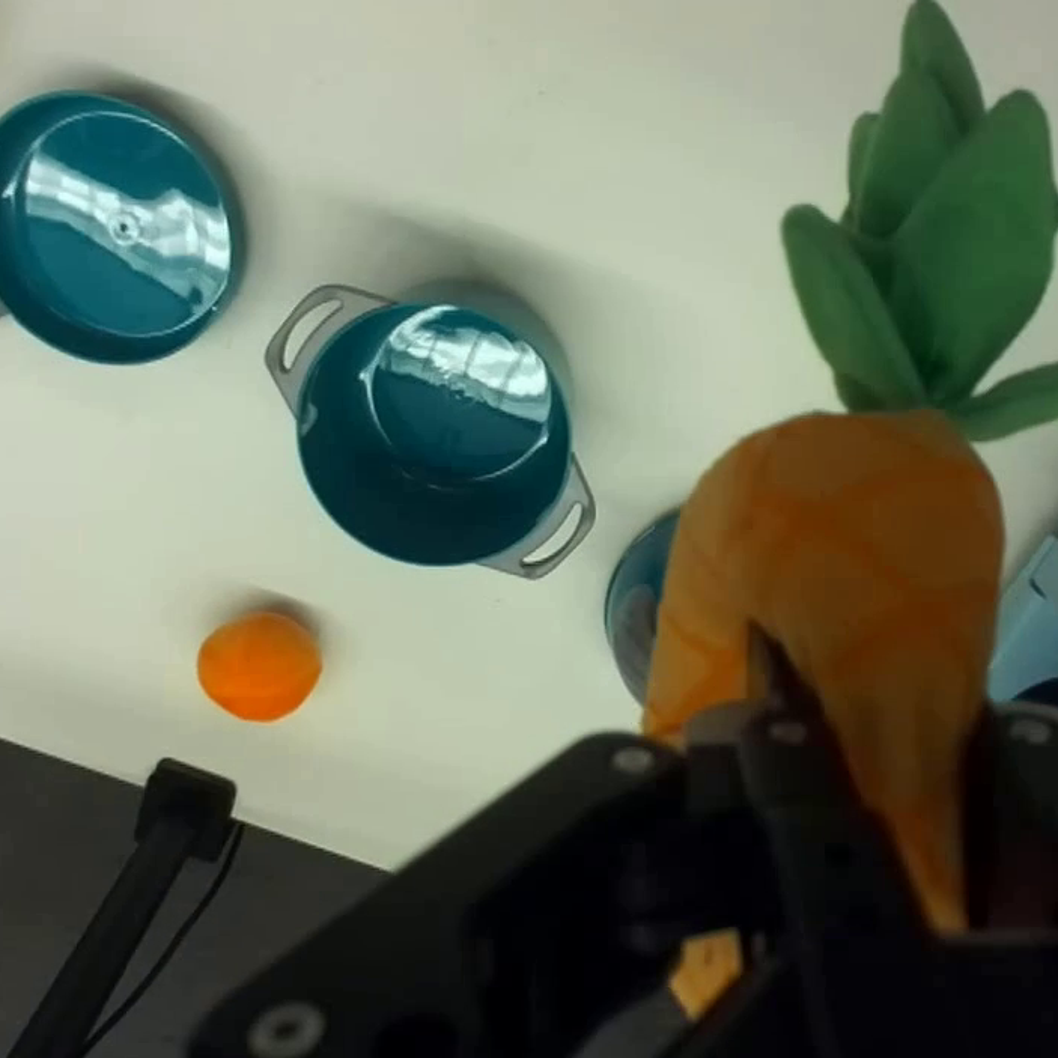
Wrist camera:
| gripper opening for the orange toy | 6.1 centimetres |
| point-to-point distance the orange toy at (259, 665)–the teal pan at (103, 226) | 21.4 centimetres |
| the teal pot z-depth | 52.9 centimetres |
